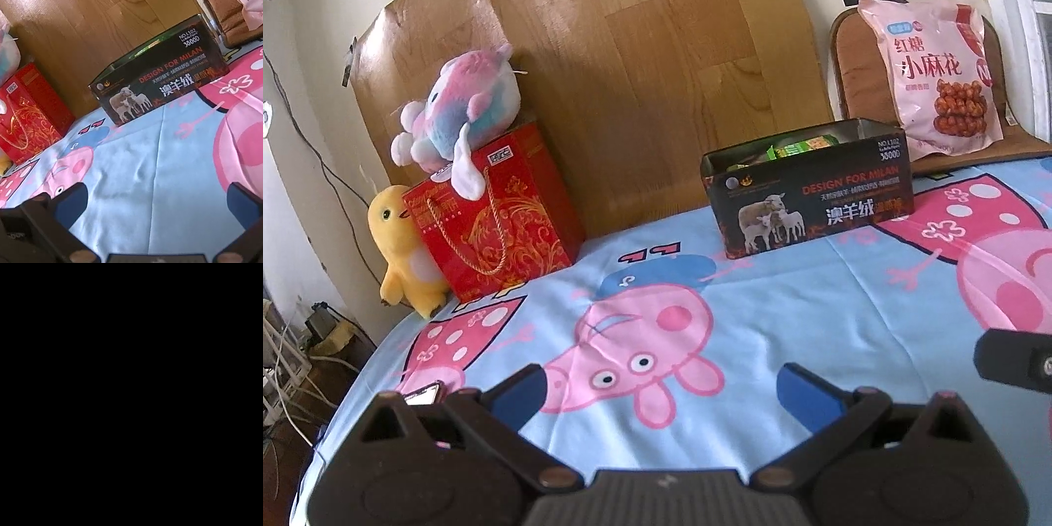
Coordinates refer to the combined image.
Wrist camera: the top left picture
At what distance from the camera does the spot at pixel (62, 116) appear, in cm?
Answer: 63.8 centimetres.
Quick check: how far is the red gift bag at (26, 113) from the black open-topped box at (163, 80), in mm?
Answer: 382 millimetres.
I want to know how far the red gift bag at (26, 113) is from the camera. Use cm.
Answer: 58.0 centimetres.
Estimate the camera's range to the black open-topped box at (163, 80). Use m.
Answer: 0.354 metres.
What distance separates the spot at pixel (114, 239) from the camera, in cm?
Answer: 21.3 centimetres.
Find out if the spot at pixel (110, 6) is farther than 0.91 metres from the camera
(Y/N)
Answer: N.
